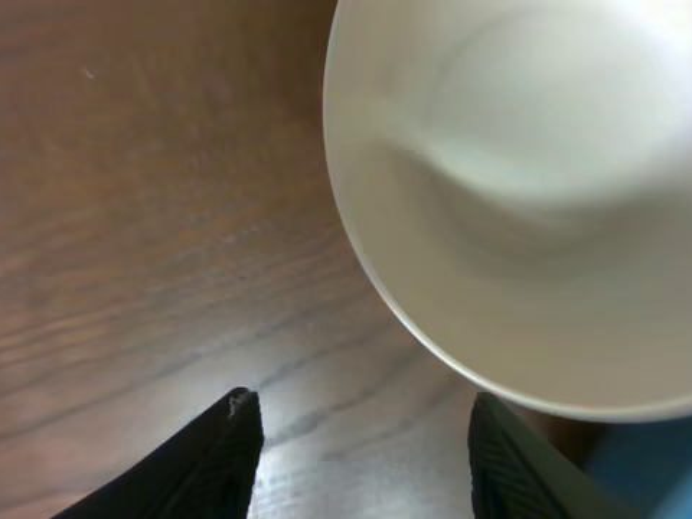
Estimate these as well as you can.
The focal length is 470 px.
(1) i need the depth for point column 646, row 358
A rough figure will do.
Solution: 14 centimetres
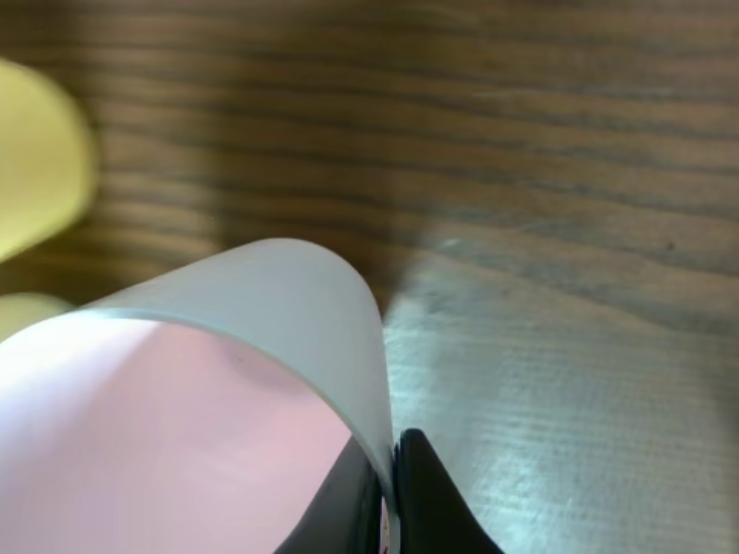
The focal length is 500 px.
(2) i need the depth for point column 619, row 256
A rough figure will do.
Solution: 15 centimetres
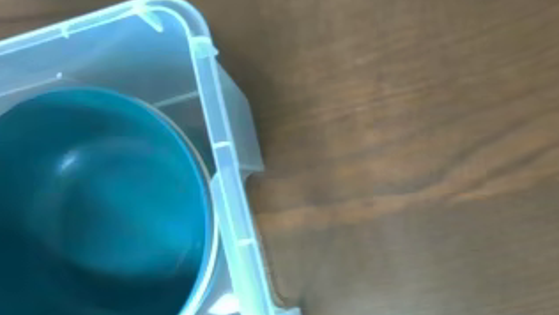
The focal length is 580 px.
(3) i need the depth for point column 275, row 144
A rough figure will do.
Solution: 43 centimetres
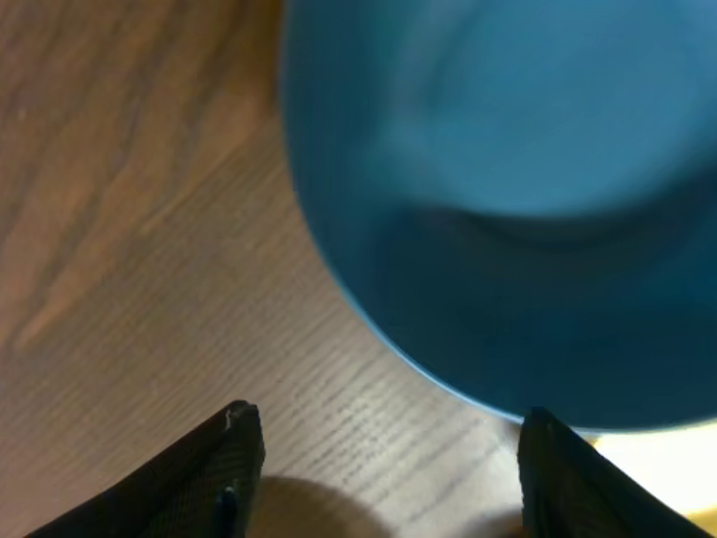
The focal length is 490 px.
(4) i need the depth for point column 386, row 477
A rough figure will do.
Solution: 21 centimetres
